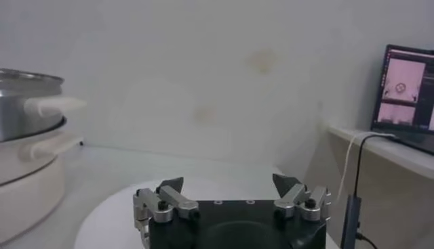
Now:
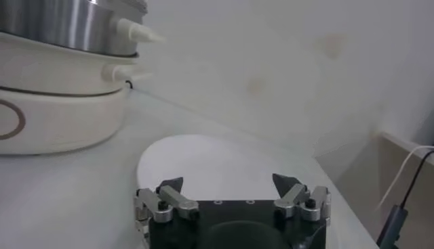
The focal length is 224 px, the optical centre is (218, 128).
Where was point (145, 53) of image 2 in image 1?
[88, 107]
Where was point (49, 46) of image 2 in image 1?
out of view
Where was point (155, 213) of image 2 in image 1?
on the gripper
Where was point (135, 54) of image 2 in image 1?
[62, 121]
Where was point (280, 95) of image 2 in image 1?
[228, 116]
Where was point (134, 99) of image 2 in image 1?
[85, 155]
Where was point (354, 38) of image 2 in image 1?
[278, 51]
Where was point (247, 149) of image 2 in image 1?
[203, 179]
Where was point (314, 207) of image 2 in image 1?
on the gripper
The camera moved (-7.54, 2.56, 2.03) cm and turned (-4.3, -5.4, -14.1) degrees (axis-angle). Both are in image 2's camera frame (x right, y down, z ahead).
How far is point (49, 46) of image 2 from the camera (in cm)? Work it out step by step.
Same point in image 1: out of view, so can't triangulate
Estimated depth ≈ 23.5 cm
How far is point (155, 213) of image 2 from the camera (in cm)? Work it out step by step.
Same point in image 1: it moves with the camera, so can't triangulate
Estimated depth ≈ 14.5 cm
